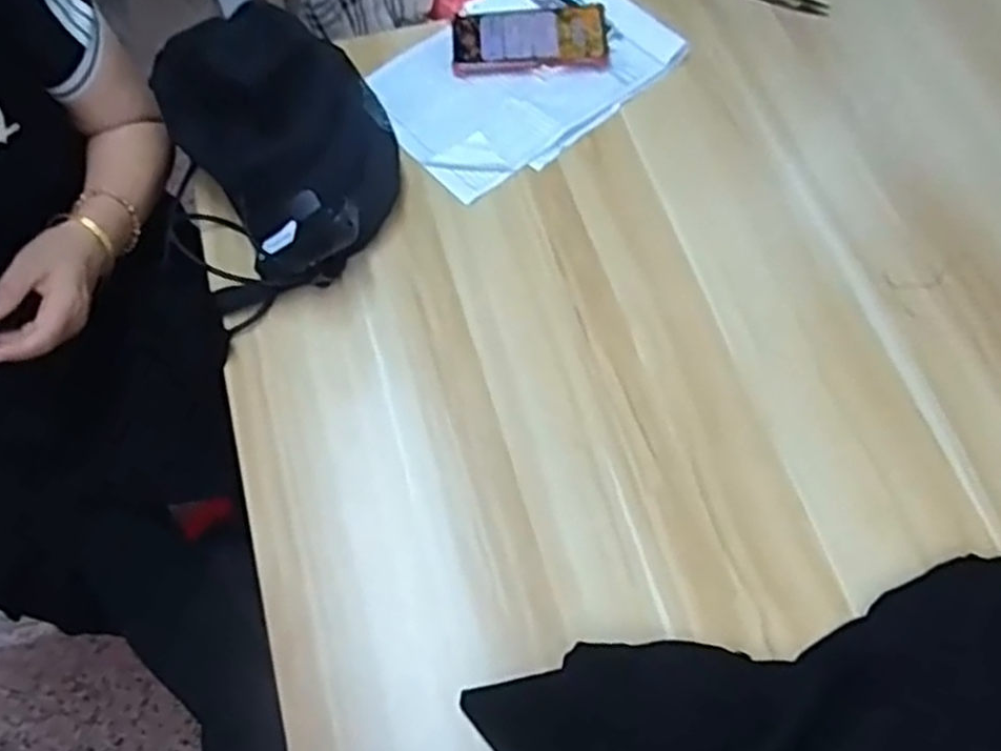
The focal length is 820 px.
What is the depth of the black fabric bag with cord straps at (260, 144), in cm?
77.1
